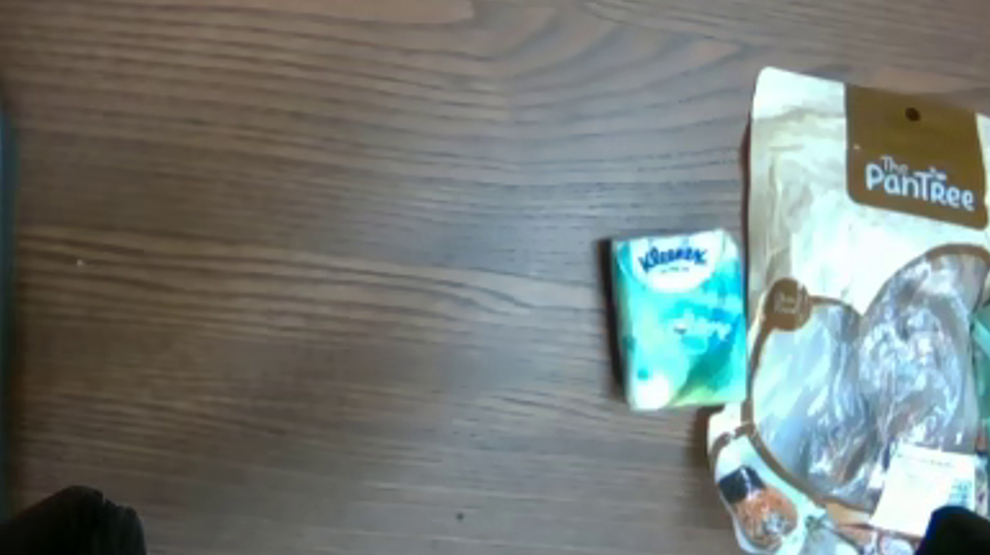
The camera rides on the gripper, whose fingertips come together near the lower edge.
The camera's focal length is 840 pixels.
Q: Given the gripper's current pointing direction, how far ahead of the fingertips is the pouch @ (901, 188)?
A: 28.2 cm ahead.
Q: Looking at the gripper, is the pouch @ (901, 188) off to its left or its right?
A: The answer is right.
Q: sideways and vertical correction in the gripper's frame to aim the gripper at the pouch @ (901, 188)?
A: The gripper should go 17.4 cm right and 7.2 cm down.
